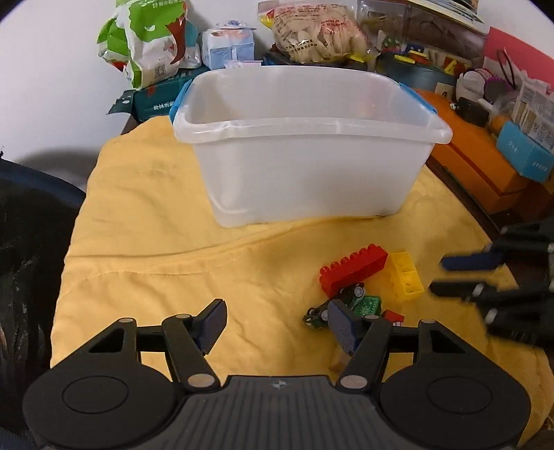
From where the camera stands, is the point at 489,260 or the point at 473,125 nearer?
the point at 489,260

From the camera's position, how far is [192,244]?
0.885ft

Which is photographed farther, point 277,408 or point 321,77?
point 321,77

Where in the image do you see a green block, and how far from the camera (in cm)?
(369,305), 21.1 cm

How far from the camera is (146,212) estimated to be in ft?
0.978

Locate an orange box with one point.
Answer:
(481, 163)

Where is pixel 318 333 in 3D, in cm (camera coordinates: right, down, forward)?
(3.7, 8.0, 21.5)

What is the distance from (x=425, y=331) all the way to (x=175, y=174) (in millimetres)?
356

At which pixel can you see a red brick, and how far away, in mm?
(353, 268), 233 mm

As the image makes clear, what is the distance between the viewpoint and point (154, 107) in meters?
0.446

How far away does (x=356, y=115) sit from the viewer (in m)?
0.338

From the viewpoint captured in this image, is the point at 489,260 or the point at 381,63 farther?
the point at 381,63

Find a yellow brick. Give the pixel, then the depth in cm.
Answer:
[407, 275], 23.1 cm

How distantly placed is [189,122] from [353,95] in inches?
9.64

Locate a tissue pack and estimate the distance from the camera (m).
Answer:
(229, 48), 0.417 m

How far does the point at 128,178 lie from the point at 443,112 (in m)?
0.566

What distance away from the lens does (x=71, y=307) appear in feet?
0.686

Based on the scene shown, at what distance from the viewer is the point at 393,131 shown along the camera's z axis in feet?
0.630

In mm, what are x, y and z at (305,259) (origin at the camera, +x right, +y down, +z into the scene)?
(29, 18, 263)

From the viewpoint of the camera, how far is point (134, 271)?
0.797ft

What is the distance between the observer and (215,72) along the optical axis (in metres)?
0.271

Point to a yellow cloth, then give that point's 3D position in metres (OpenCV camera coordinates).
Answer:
(156, 215), at (-0.149, -0.033, 0.296)

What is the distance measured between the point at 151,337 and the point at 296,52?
57.6 centimetres
